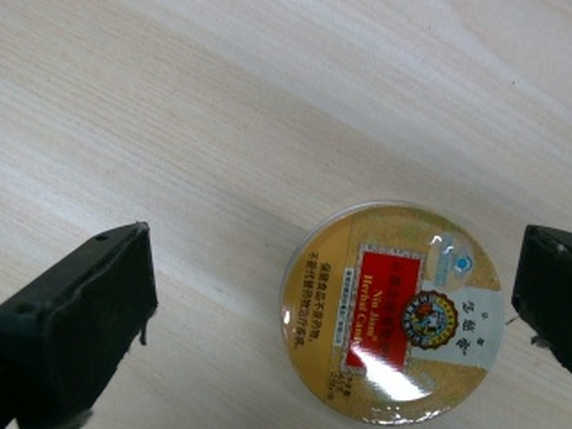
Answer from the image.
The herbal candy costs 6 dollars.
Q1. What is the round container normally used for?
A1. It is used for holding herbal candies.

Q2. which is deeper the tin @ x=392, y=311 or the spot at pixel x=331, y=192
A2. the spot at pixel x=331, y=192

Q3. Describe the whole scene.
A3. A round, gold-coloured container with a red label lies on a pale wooden surface. Two black gripper fingers show at the left and right edges of the photo. The rest of the surface is mostly empty.

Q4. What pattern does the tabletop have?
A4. Woodgrain

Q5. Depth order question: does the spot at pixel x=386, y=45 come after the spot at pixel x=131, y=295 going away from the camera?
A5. yes

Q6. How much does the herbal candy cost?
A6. 6 dollars

